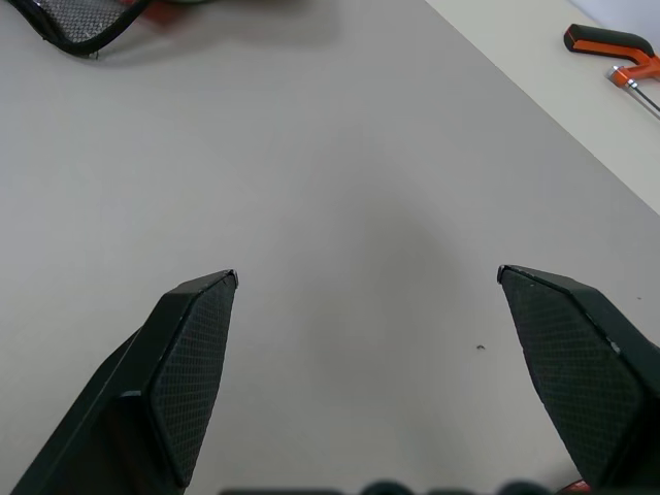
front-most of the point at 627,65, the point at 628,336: point at 628,336
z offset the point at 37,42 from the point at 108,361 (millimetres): 176
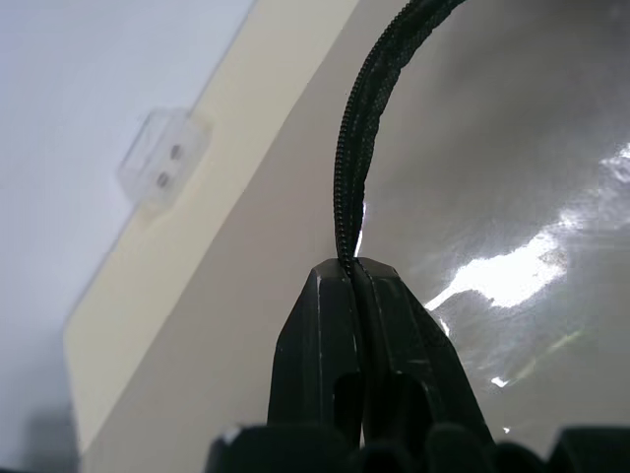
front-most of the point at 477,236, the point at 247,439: point at 247,439
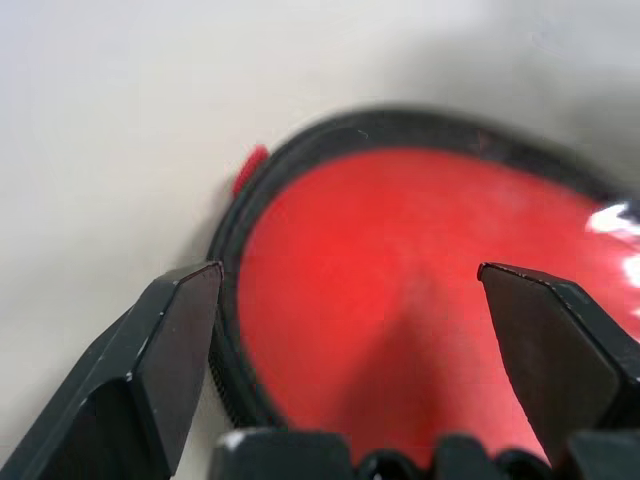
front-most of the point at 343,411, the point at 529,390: point at 529,390
